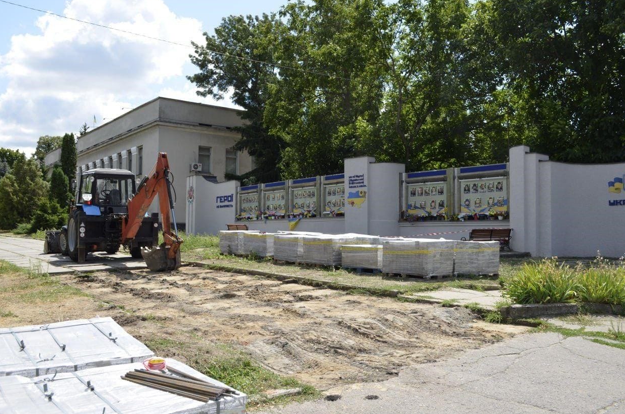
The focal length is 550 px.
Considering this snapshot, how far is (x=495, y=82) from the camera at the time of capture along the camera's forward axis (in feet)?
78.1

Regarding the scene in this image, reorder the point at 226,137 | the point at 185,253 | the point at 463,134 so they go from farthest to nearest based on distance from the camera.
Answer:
the point at 226,137, the point at 463,134, the point at 185,253

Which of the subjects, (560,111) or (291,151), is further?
(291,151)

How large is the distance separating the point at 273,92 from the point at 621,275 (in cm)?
2503

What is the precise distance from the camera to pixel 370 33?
25.1 m

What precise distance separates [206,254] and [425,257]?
401 inches

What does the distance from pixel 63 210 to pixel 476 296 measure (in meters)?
41.4

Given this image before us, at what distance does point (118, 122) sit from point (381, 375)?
42.5m

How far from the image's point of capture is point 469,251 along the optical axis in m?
12.8

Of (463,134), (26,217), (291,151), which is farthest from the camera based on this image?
(26,217)

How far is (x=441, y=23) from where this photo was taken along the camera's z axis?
81.1 ft

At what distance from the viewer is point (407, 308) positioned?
916 centimetres

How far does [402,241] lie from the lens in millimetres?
12828

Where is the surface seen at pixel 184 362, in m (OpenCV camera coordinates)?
(-1.35, 1.63, 5.75)

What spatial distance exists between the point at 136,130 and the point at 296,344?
36070mm

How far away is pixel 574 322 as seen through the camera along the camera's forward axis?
820cm

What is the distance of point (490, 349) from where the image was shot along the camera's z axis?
679 centimetres

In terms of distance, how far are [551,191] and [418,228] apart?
5.21 meters

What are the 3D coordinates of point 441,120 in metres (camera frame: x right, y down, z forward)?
(6.36, -4.28, 26.95)

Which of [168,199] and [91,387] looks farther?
[168,199]

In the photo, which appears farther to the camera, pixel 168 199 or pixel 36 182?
pixel 36 182

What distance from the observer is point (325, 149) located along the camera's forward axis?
108ft

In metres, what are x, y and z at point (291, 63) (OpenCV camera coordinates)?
(-1.19, -8.34, 31.79)
